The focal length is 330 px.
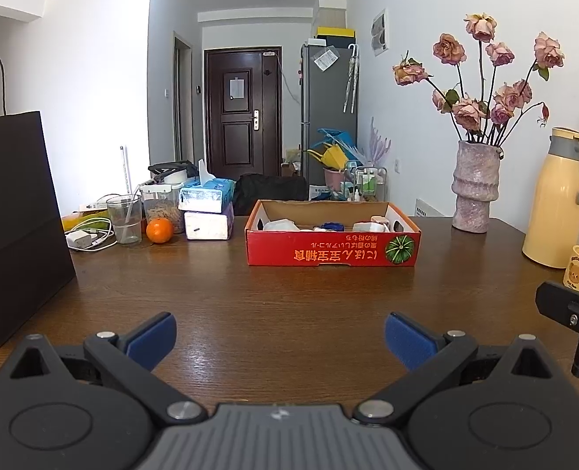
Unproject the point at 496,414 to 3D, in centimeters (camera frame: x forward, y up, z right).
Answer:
(5.1, -3.7, 4.3)

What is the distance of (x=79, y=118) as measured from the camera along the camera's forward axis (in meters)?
2.499

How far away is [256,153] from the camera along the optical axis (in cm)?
481.3

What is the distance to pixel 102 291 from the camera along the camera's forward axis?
1.611ft

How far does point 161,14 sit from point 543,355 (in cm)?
358.3

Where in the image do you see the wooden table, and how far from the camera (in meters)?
(283, 301), 0.489 meters

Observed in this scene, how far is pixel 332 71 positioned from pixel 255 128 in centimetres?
198.7

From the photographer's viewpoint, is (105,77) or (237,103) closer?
(105,77)

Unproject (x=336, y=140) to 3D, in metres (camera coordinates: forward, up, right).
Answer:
(2.706, 0.803, 0.399)

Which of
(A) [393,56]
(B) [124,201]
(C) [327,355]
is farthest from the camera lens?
(A) [393,56]

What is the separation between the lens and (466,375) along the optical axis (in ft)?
0.269

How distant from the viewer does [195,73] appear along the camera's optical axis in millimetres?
4005

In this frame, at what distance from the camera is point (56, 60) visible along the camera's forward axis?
2.268m

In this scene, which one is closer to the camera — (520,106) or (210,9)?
(520,106)

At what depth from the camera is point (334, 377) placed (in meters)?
0.336

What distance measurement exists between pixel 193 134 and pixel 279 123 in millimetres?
1314

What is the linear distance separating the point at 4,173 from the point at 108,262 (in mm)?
299

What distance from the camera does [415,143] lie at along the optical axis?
1.757m
